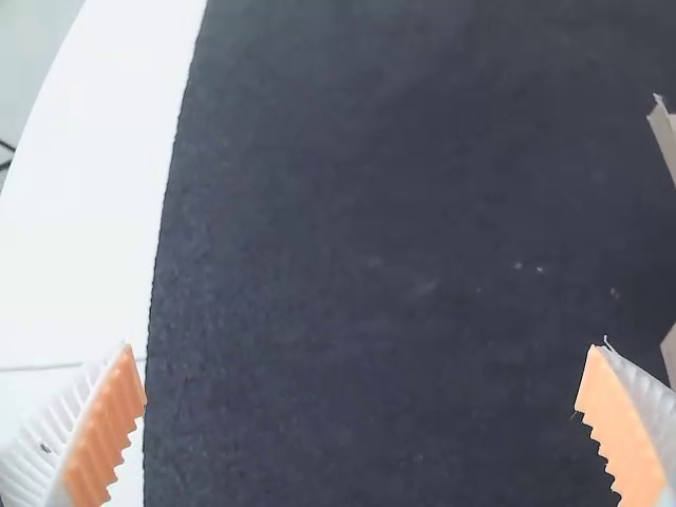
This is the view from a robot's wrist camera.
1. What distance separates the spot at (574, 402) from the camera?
The depth of the spot at (574, 402) is 359 mm.
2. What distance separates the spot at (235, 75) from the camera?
The depth of the spot at (235, 75) is 589 mm.
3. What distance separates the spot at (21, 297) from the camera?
The depth of the spot at (21, 297) is 490 mm.
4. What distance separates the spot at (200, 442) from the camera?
The depth of the spot at (200, 442) is 382 mm.
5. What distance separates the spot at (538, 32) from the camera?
The depth of the spot at (538, 32) is 563 mm.
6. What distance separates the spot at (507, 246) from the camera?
The depth of the spot at (507, 246) is 429 mm.
